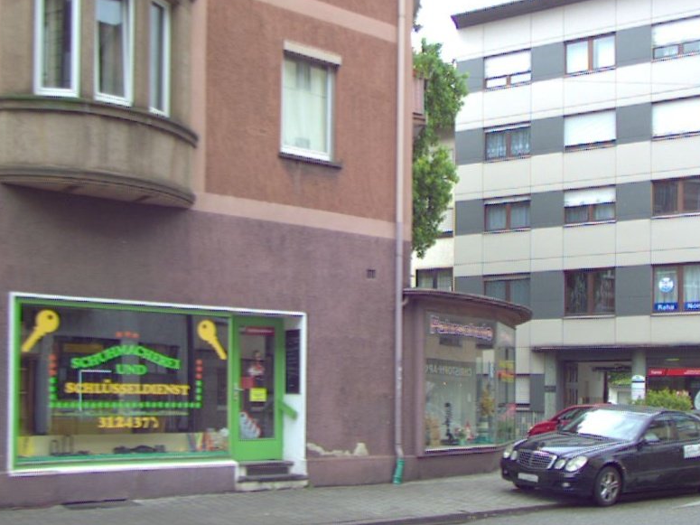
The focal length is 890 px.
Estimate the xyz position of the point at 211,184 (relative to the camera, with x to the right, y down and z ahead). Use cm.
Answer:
(-205, -109, 1320)

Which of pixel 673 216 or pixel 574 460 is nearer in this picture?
pixel 574 460

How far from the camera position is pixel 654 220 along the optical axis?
36997 millimetres

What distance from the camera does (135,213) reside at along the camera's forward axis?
12.4m

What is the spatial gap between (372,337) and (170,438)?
3.82 m

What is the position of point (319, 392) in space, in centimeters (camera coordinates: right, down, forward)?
(-50, 199, 1409)

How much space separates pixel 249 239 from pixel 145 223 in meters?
1.72

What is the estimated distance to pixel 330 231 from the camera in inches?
572

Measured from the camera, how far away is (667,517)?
11.3m

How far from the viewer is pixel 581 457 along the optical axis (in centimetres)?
1356

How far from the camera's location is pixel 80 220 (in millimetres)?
11854

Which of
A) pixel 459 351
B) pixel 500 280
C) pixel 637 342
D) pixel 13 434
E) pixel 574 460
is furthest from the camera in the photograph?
pixel 500 280

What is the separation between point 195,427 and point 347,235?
434 cm

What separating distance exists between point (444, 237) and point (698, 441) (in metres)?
29.0

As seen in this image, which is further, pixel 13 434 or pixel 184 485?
pixel 184 485

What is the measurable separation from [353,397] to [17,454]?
5.54 meters

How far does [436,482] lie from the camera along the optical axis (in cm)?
1445

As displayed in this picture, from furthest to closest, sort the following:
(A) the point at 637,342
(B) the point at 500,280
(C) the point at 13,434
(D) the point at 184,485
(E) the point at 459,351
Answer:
(B) the point at 500,280 → (A) the point at 637,342 → (E) the point at 459,351 → (D) the point at 184,485 → (C) the point at 13,434

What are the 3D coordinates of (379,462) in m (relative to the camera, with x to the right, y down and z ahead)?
(0.49, 3.19, 14.59)

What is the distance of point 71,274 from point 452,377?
332 inches

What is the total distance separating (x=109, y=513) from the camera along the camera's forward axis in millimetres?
10402

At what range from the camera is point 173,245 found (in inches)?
500
